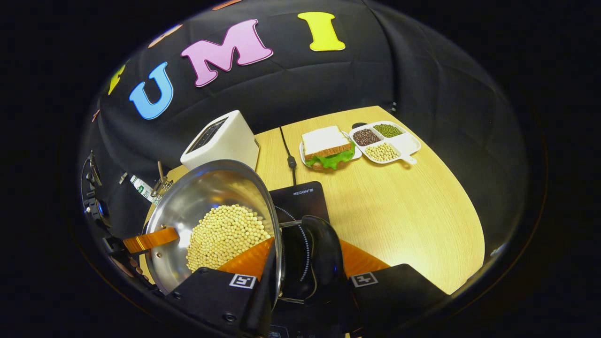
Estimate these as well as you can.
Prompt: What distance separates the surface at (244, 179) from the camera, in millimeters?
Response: 172 mm or so.

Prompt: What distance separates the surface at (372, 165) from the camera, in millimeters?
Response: 298 mm or so.

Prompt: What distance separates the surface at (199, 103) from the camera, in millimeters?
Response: 513 mm or so.

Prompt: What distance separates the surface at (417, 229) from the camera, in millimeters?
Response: 172 mm or so.

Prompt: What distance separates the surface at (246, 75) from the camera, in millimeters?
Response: 473 mm or so.

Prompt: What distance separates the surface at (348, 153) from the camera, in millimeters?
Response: 297 mm or so.

